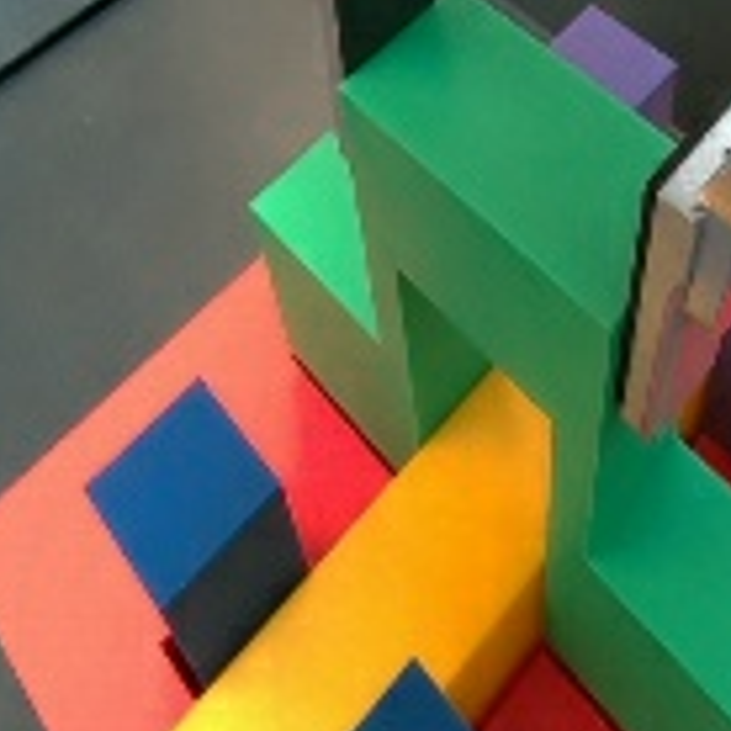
The distance between the camera and point (x=590, y=685) comes out to 7.6 inches.
Point (x=648, y=161) is at a depth of 5.2 inches.
From the viewpoint of this photo, point (x=13, y=251) is 14.7 inches away.
As far as I can tell, point (x=267, y=595) is 7.4 inches from the camera.
